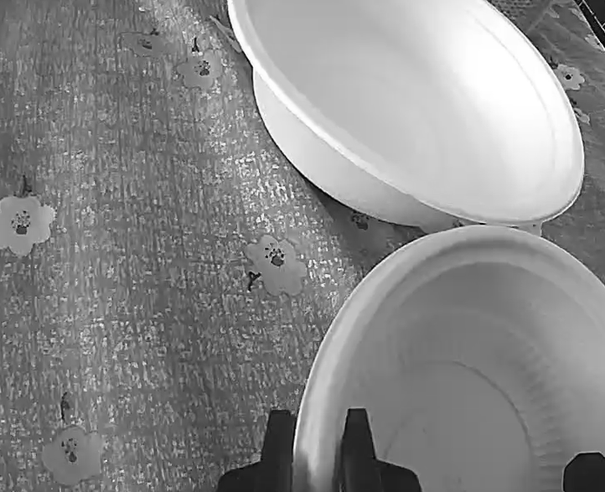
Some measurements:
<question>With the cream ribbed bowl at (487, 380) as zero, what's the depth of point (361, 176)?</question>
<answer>Around -25 millimeters, I think.</answer>
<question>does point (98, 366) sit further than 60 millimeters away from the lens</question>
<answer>Yes.</answer>
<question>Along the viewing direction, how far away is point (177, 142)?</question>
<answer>The camera is 186 millimeters from point (177, 142).</answer>
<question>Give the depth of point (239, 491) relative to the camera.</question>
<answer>I'd say 88 millimeters.</answer>
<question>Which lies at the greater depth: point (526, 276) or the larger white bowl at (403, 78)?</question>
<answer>The larger white bowl at (403, 78) is the farther one.</answer>
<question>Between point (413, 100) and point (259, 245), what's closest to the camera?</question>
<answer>Pretty sure it's point (259, 245).</answer>
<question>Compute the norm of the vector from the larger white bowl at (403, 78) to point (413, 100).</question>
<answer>Roughly 12 millimeters in a straight line.</answer>
